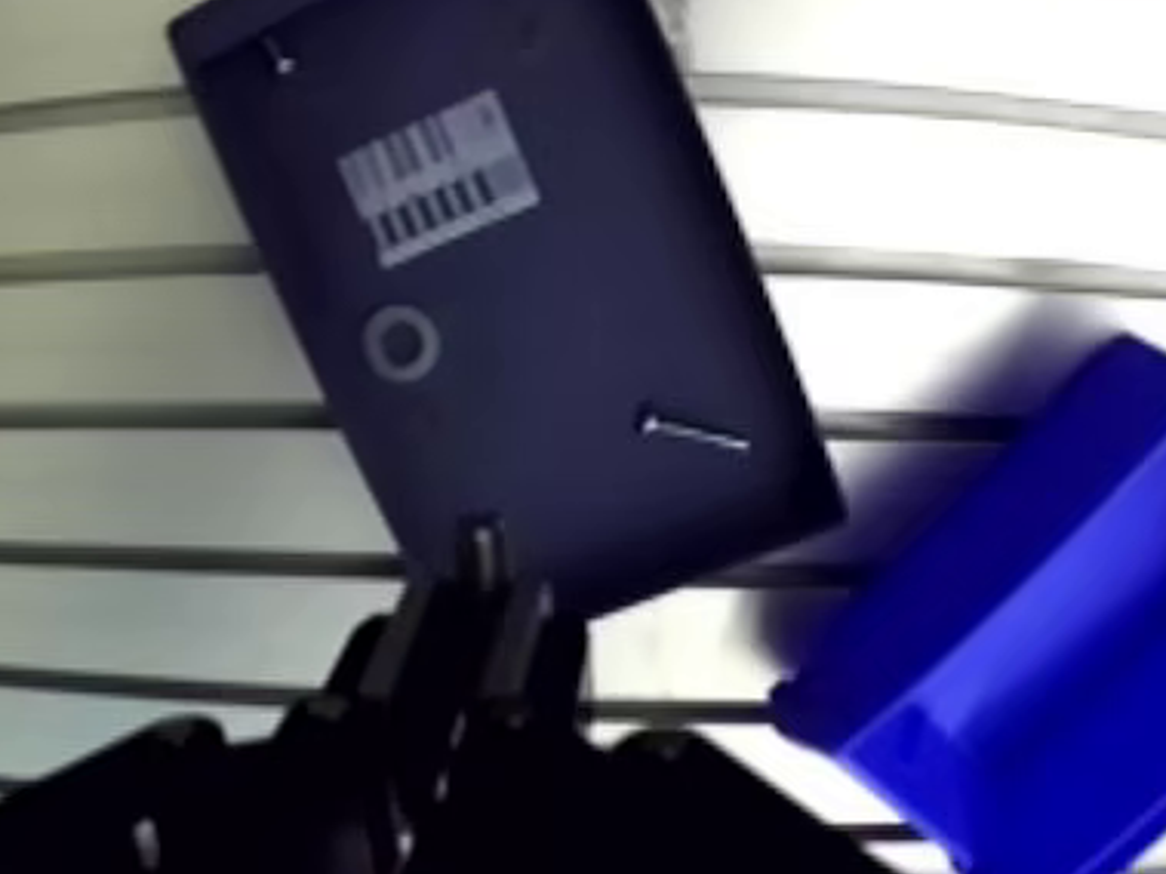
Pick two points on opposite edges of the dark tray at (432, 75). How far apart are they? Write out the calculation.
True size ≈ 12.7 cm
Edges: (307, 346), (714, 171)
Size in pixels = sqrt((714 - 307)^2 + (346 - 171)^2) = 443 px
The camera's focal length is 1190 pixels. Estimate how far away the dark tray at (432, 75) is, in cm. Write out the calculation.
Depth = focal length * true size / size in pixels = 1190 * 12.7 / 443 = 34.1 cm
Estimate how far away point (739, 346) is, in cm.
34.4
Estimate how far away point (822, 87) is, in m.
0.332
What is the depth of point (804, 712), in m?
0.342
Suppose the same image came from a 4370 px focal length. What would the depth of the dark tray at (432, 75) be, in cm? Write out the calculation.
Depth = focal length * true size / size in pixels = 4370 * 12.7 / 443 = 125.3 cm
